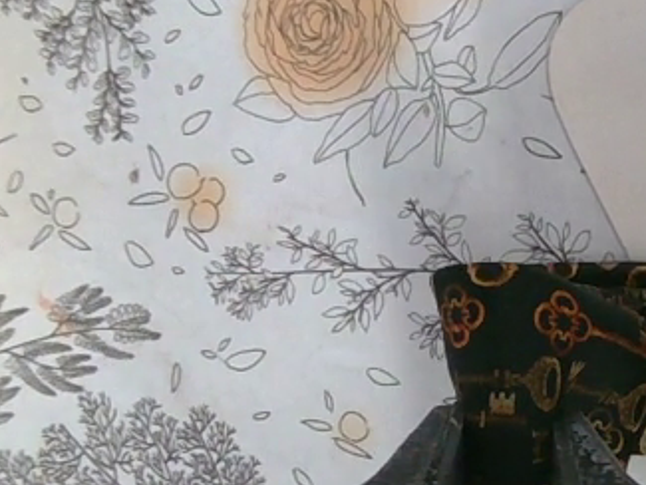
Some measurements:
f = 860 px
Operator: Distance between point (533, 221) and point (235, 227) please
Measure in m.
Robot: Looks like 0.073 m.
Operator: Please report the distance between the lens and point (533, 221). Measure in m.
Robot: Its depth is about 0.177 m.
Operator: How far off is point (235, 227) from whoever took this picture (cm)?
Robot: The depth is 21.3 cm.
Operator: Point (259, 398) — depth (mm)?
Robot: I'd estimate 211 mm.
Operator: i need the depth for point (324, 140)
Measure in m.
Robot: Close to 0.201 m.
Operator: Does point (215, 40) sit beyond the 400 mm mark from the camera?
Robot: No
